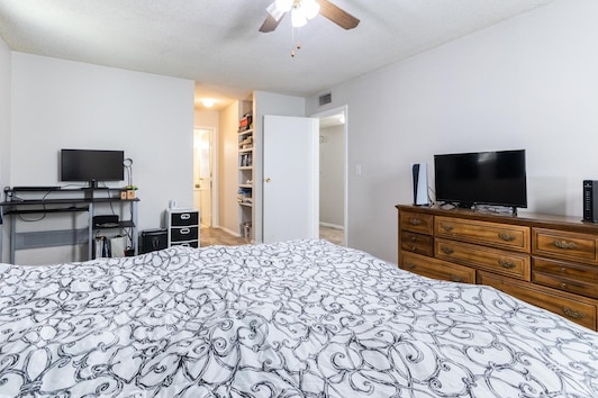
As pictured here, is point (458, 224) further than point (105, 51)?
No

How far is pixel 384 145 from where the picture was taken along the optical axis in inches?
151

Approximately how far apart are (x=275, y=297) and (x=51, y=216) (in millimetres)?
3696

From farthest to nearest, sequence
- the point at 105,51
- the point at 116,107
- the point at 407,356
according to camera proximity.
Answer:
the point at 116,107
the point at 105,51
the point at 407,356

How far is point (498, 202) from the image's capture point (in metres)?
2.52

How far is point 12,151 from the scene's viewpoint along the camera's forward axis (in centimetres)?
346

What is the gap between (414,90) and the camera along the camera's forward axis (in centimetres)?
345

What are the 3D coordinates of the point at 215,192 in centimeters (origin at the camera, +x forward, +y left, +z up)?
(658, 176, 14)

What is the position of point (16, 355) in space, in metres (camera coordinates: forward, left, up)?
(0.81, 0.72, -0.40)

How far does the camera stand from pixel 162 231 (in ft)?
13.1

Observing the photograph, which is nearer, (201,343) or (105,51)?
(201,343)

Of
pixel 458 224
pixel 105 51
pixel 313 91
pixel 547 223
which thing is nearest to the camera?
pixel 547 223

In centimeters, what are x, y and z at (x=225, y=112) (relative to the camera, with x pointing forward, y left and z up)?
(617, 147, 172)

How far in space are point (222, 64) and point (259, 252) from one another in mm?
2749

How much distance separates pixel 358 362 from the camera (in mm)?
801

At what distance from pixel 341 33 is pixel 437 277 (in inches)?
92.4

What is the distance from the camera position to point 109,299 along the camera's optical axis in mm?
1236

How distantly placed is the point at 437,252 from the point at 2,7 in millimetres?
4122

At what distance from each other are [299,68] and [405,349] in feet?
11.8

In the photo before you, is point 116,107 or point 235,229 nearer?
point 116,107

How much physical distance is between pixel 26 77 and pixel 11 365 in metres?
3.98

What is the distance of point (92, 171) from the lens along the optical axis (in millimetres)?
3687

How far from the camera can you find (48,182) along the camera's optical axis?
3631 millimetres
